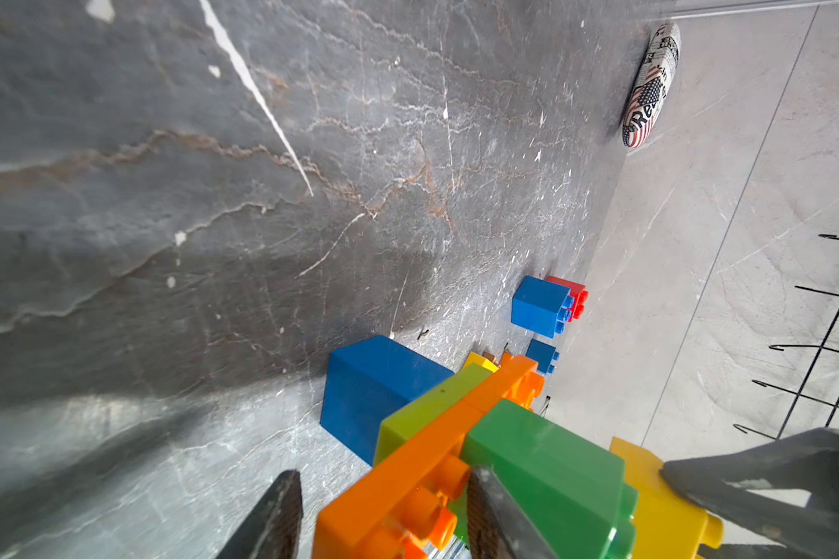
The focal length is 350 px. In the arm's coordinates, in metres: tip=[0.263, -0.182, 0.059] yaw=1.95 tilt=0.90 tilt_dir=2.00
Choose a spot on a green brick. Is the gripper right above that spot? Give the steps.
Green brick: at (559, 474)
Going straight down, the gripper lands at: (281, 415)
Gap right in the image ≈ 0.026 m
Gap up in the image ≈ 0.009 m (measured parallel to the ground, though from here the point appears below the landing spot)
Image right, in the arm's axes = (cos(yaw), sin(yaw)) = (cos(1.95), sin(1.95)) = (-0.370, 0.929)
Image up, in the arm's axes = (-sin(yaw), cos(yaw)) = (-0.929, -0.370)
Move = gap right × image right + gap up × image up = 0.026 × (-0.370, 0.929) + 0.009 × (-0.929, -0.370) = (-0.018, 0.021) m
Target = tip + move = (0.263, -0.182) + (-0.018, 0.021) = (0.245, -0.161) m
Length of the move = √((-0.018)² + 0.021²) = 0.028 m
Lined up (within 0.02 m)? 0.028 ≥ 0.02, so no
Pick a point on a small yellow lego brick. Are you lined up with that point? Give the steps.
Small yellow lego brick: at (672, 524)
Going straight down, the gripper lands at: (281, 415)
Gap right in the image ≈ 0.069 m
Gap up in the image ≈ -0.030 m
Image right, in the arm's axes = (cos(yaw), sin(yaw)) = (cos(1.95), sin(1.95)) = (-0.370, 0.929)
Image up, in the arm's axes = (-sin(yaw), cos(yaw)) = (-0.929, -0.370)
Move = gap right × image right + gap up × image up = 0.069 × (-0.370, 0.929) + (-0.030) × (-0.929, -0.370) = (0.002, 0.075) m
Target = tip + move = (0.263, -0.182) + (0.002, 0.075) = (0.265, -0.107) m
Length of the move = √(0.002² + 0.075²) = 0.075 m
Lined up (within 0.02 m)? 0.075 ≥ 0.02, so no
